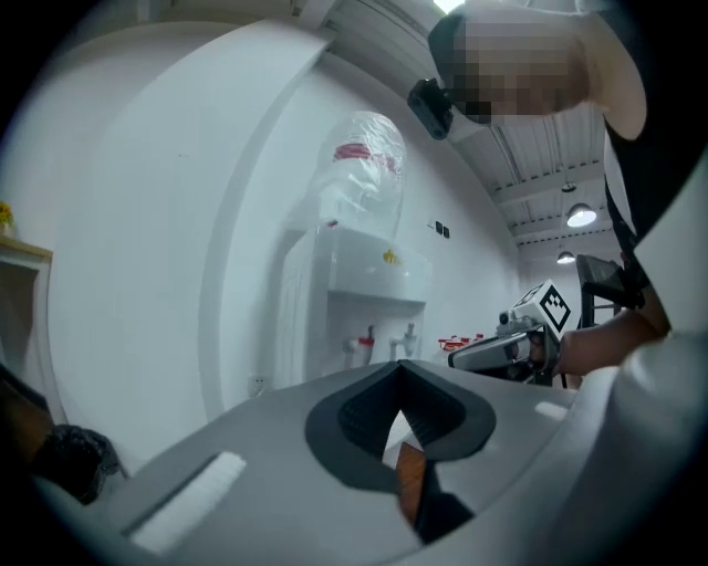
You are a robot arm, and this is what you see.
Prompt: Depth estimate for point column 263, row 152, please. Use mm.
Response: 568 mm.

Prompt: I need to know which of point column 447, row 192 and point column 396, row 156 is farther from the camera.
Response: Point column 447, row 192.

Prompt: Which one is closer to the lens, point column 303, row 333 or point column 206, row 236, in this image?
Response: Point column 303, row 333.

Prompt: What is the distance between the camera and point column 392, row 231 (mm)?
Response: 415 mm.

